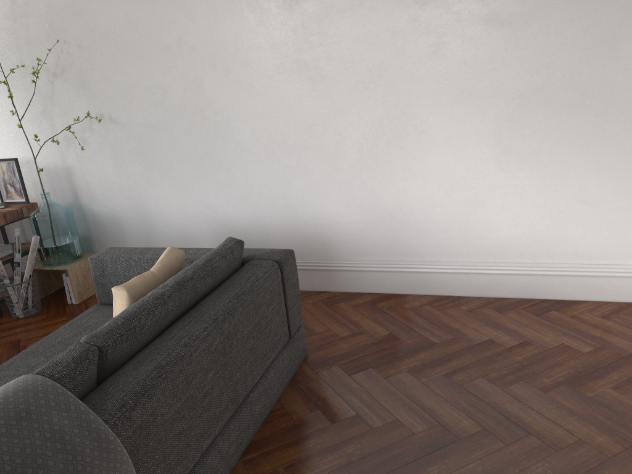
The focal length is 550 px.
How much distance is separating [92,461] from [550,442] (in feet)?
5.77

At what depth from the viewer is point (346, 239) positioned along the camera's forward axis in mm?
3841

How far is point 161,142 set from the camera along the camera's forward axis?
4.05 metres

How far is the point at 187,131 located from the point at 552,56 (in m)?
2.43

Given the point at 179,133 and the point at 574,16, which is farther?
the point at 179,133

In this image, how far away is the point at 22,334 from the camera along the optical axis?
383cm

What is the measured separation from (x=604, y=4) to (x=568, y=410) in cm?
211

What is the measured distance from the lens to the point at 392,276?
12.5 feet

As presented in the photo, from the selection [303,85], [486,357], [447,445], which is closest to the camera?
[447,445]

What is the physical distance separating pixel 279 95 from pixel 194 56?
666 millimetres

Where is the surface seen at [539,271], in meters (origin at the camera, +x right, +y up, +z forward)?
(1.42, -0.14, 3.47)

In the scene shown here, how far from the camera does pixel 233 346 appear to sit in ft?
7.59

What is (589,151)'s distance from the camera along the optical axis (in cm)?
317

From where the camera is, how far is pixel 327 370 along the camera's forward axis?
2.97 metres

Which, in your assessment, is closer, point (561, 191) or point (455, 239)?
point (561, 191)

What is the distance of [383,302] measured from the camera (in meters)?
3.71

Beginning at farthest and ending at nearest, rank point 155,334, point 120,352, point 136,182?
point 136,182, point 155,334, point 120,352

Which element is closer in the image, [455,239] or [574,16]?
[574,16]

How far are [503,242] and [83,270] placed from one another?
315 centimetres

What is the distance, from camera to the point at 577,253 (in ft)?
11.1

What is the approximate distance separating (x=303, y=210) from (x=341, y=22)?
125 centimetres

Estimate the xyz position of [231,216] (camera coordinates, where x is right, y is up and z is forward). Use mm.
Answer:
(-627, 238, 4074)

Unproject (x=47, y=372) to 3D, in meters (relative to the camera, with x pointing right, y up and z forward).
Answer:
(-0.82, -0.38, 1.66)
